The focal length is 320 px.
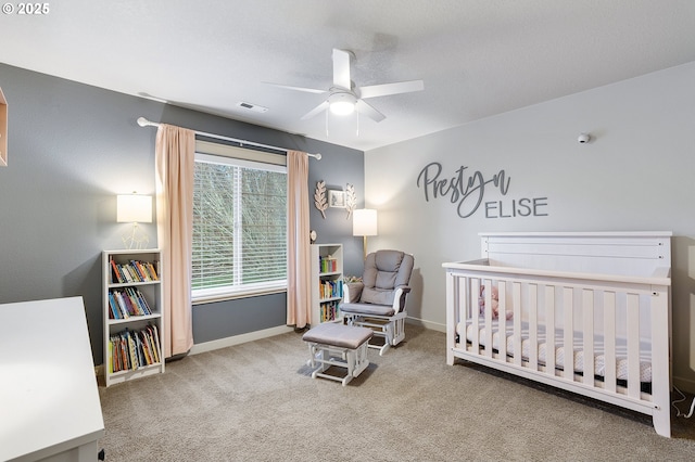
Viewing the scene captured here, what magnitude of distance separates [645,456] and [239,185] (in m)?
3.91

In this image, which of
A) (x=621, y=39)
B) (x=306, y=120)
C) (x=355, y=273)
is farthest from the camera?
(x=355, y=273)

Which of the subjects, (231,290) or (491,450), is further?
(231,290)

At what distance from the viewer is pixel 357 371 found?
278 cm

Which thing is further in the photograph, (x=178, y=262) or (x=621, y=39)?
(x=178, y=262)

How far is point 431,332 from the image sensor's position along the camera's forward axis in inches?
159

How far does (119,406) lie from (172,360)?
0.81 meters

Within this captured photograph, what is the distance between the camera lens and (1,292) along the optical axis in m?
2.42

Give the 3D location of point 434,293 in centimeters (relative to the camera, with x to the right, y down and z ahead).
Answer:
(112, 80, 416)

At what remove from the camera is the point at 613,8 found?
1859mm

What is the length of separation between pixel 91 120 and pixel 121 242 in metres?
1.07

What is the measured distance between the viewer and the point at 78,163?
273cm

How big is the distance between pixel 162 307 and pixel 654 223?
166 inches

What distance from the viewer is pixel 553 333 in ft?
7.80

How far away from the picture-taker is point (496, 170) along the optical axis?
142 inches

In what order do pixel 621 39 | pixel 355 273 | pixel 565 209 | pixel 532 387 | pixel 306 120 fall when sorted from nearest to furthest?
pixel 621 39 < pixel 532 387 < pixel 565 209 < pixel 306 120 < pixel 355 273

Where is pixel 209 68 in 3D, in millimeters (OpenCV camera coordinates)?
(-1076, -1261, 2521)

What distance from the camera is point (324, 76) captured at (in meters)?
2.63

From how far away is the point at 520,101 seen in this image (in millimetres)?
3213

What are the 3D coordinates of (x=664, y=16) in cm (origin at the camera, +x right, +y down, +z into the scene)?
(189, -128, 194)

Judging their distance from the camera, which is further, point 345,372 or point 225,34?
point 345,372

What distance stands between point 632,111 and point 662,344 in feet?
6.36

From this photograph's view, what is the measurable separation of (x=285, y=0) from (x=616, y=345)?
10.4ft
